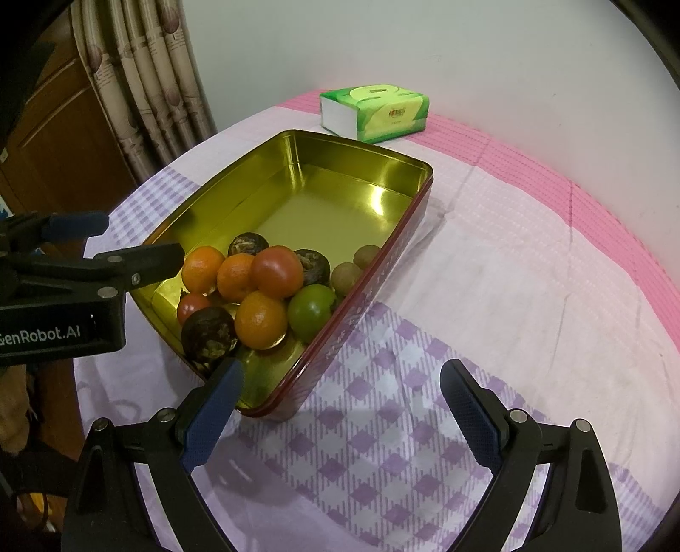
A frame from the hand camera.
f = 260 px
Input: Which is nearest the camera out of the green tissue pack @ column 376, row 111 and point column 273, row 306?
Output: point column 273, row 306
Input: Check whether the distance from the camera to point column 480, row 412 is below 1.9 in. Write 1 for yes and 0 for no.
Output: 0
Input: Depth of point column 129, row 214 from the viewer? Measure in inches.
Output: ~11.1 in
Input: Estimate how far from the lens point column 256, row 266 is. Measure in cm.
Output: ~15.9 cm
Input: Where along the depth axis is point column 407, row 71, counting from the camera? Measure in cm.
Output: ~35.3 cm
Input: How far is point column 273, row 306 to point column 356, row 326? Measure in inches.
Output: ~2.3 in
